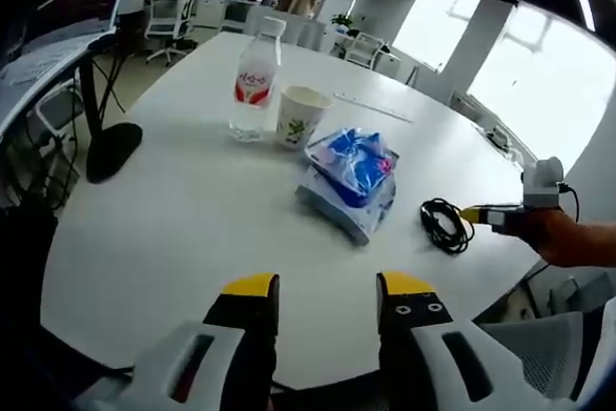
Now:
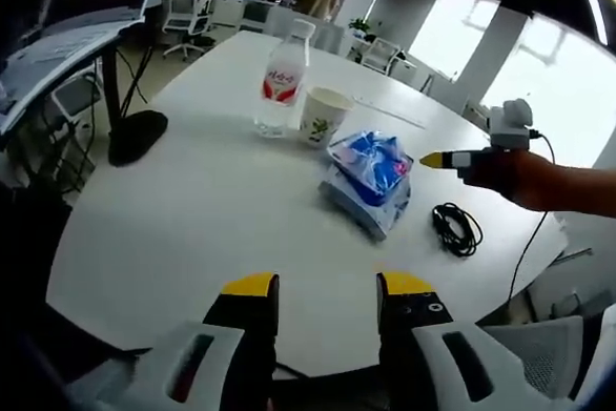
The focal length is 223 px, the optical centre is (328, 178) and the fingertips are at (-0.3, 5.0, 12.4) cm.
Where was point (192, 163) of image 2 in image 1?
[168, 174]
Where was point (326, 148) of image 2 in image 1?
[304, 149]
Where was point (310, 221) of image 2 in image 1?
[289, 227]
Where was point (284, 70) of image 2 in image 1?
[255, 72]
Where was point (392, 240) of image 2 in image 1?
[377, 242]
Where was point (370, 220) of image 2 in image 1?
[351, 223]
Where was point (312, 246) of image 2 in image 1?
[291, 254]
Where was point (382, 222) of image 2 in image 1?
[364, 225]
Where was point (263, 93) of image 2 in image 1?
[235, 96]
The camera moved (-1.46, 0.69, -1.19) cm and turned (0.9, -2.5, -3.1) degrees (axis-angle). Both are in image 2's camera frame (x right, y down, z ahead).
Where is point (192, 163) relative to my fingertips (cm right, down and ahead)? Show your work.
Match in image 1: (168, 174)
Lens distortion: too large to triangulate
Depth by eye ≈ 23.1 cm
Right of the camera ≈ -16.2 cm
Down from the camera ≈ -1.8 cm
From the fingertips = (right, down, depth) - fingertips = (-16.2, -1.8, 23.1) - (-0.3, 5.0, 12.4) = (-15.9, -6.8, 10.7) cm
Would closing now pinch that exact spot? no
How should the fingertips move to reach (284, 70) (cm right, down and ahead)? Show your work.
Match in image 1: (255, 72)
Lens distortion: too large to triangulate
Depth by eye ≈ 25.0 cm
Right of the camera ≈ -5.5 cm
Down from the camera ≈ -13.4 cm
From the fingertips = (right, down, depth) - fingertips = (-5.5, -13.4, 25.0) - (-0.3, 5.0, 12.4) = (-5.2, -18.4, 12.6) cm
Would closing now pinch that exact spot? no
